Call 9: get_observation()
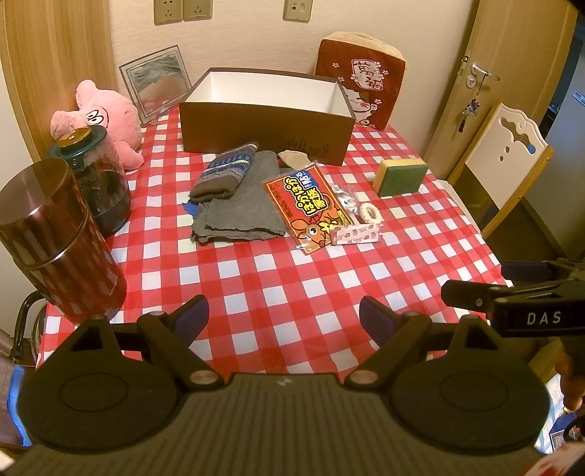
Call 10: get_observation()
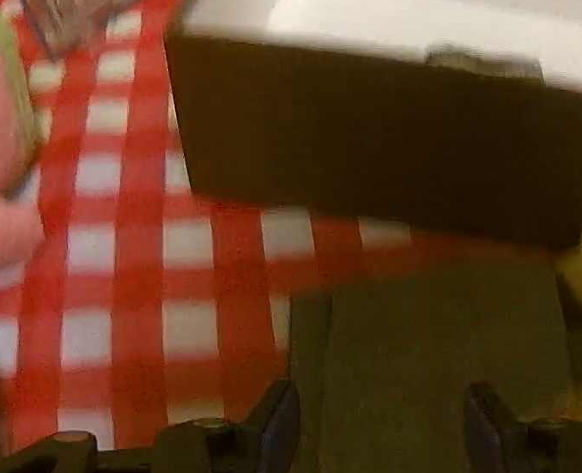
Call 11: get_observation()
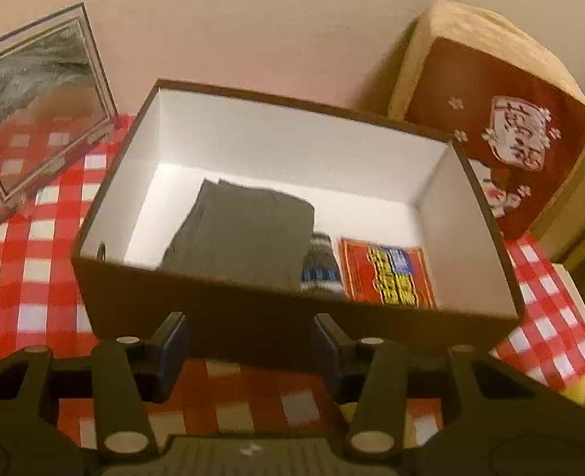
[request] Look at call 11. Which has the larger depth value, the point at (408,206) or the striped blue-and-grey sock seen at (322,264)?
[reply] The point at (408,206) sits farther back.
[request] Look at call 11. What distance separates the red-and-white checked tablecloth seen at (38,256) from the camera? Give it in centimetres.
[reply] 36.6 cm from the camera.
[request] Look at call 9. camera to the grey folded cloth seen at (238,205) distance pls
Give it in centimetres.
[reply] Maybe 42.0 cm.
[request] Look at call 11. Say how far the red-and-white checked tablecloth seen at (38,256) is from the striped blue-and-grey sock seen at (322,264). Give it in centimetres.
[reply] approx 28.7 cm
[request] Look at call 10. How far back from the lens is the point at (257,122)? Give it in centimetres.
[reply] It's about 31.6 cm away.
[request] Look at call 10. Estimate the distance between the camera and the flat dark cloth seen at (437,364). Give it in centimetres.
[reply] Around 27.5 cm.
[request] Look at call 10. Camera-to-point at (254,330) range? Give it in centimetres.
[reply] That's 32.5 cm.
